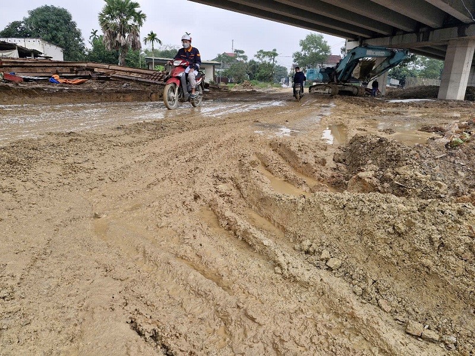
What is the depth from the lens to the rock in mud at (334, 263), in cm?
219.1
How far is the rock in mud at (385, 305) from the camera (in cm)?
184.0
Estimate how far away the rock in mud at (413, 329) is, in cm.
166.9
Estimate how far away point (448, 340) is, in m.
1.602
